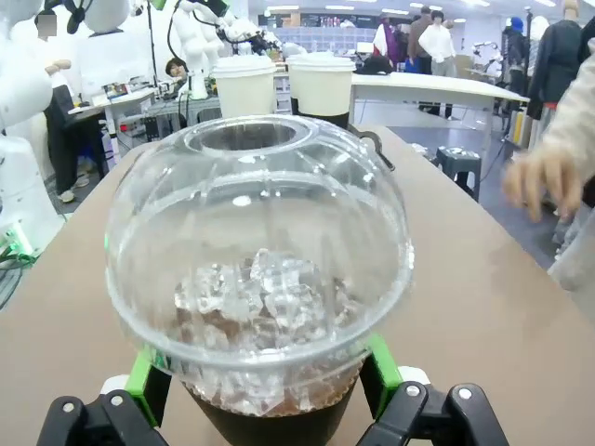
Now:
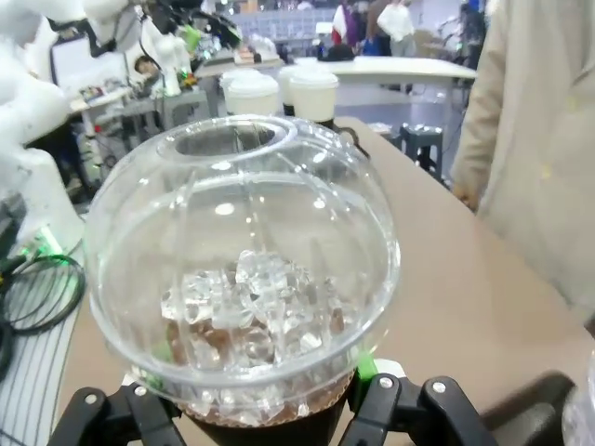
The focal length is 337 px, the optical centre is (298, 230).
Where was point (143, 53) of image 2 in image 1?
[173, 54]
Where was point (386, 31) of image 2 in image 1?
[427, 51]
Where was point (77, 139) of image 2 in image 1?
[103, 138]
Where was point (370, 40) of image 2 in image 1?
[411, 60]
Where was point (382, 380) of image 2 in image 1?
on the gripper
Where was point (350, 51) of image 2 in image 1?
[387, 66]
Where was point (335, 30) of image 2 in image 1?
[376, 48]
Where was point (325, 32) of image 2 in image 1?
[367, 52]
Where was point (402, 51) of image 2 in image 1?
[442, 74]
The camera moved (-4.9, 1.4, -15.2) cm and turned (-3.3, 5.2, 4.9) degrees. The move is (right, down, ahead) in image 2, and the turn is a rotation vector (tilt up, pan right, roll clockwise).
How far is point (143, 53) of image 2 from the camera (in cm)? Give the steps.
In image 1: (173, 54)
Lens distortion: too large to triangulate
Depth by eye ≈ 217.8 cm
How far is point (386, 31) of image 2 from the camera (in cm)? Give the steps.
In image 1: (427, 51)
Lens distortion: too large to triangulate
Depth by eye ≈ 429.6 cm
